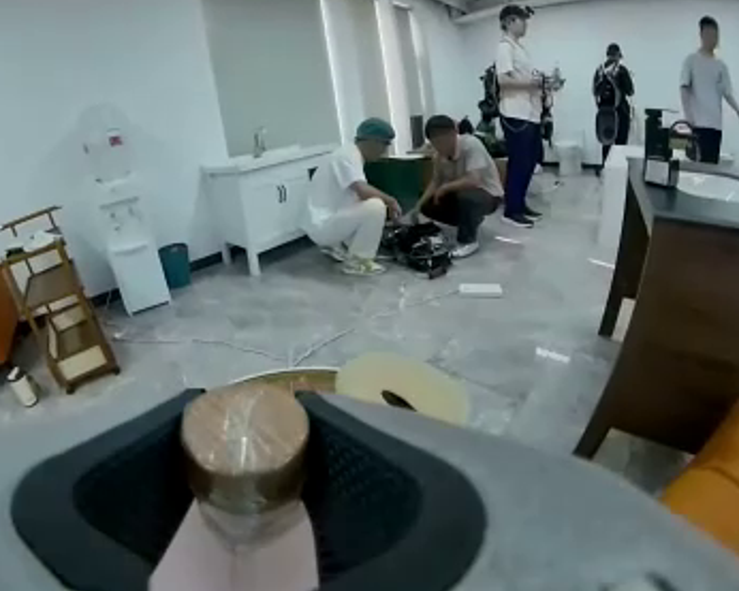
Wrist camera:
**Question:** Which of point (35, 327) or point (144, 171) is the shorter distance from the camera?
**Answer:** point (35, 327)

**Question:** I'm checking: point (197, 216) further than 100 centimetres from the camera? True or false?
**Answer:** true

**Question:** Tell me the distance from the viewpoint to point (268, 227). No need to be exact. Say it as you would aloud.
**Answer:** two hundred six centimetres

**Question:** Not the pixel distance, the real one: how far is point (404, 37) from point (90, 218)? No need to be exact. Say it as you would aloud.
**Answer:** four hundred twenty-one centimetres

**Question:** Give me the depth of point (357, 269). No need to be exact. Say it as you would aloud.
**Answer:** two hundred eight centimetres

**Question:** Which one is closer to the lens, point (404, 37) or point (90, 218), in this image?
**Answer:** point (90, 218)

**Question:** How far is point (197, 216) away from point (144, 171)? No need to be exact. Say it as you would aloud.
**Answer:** fifty-two centimetres

